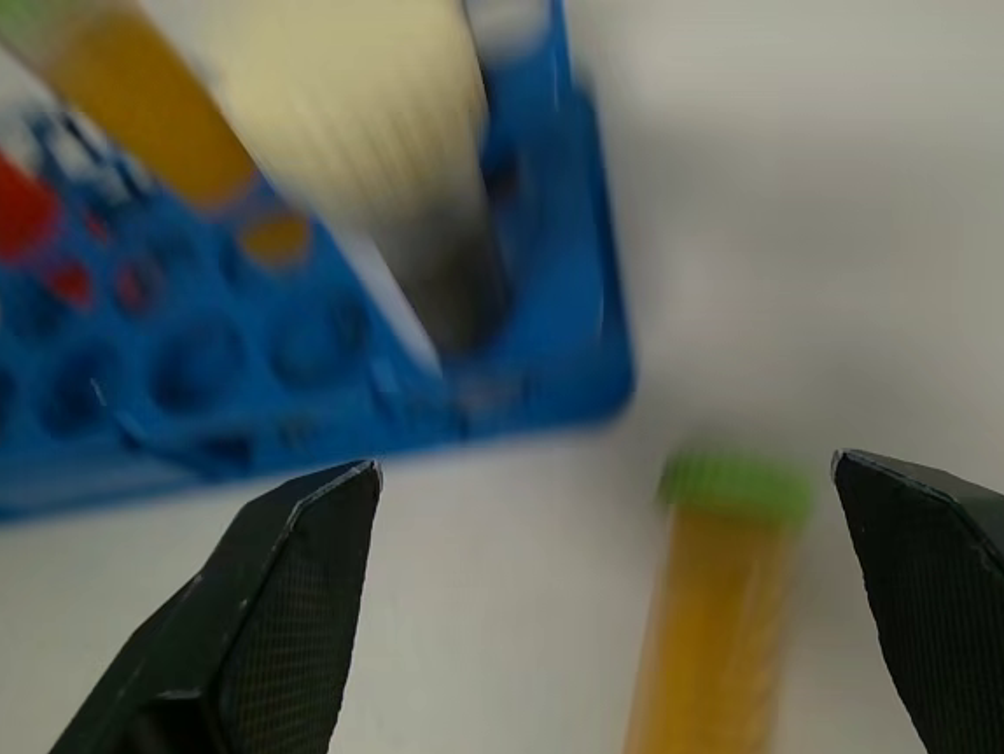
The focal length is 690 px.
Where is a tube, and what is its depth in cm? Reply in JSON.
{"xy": [712, 663], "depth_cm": 15.9}
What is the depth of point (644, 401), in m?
0.191
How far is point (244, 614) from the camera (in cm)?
6.1
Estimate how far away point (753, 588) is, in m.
0.161
